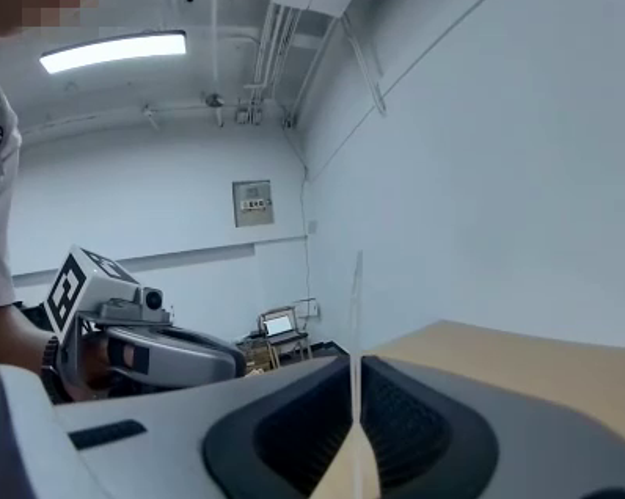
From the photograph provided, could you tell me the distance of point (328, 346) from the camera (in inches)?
114.53

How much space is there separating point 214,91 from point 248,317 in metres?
2.546

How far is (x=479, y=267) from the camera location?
83.2 centimetres

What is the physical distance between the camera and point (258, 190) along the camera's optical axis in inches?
111.83

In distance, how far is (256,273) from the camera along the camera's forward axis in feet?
9.304

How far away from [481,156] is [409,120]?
507 mm

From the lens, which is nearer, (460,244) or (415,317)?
(460,244)

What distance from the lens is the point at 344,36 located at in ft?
5.085

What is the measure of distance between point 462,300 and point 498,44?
1.096 metres

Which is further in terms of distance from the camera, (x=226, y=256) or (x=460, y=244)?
(x=226, y=256)

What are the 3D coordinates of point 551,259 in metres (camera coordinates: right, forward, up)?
(0.768, 0.535, -0.039)

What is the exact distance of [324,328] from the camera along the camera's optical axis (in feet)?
9.871

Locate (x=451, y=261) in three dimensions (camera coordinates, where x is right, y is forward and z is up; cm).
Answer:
(64.2, 98.1, -5.8)

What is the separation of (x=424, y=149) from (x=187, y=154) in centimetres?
269.3

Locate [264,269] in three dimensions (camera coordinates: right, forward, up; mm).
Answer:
(-574, 2855, -234)

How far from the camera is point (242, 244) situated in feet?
9.116

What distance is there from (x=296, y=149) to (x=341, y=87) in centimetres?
129.0

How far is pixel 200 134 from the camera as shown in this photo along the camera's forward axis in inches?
105.97

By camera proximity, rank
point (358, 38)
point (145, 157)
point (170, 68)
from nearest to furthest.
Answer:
point (358, 38)
point (170, 68)
point (145, 157)

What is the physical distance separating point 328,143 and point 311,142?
54.2cm

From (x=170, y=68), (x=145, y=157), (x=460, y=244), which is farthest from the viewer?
(x=145, y=157)

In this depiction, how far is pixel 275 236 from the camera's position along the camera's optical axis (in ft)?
9.398

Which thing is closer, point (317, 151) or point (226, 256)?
point (317, 151)
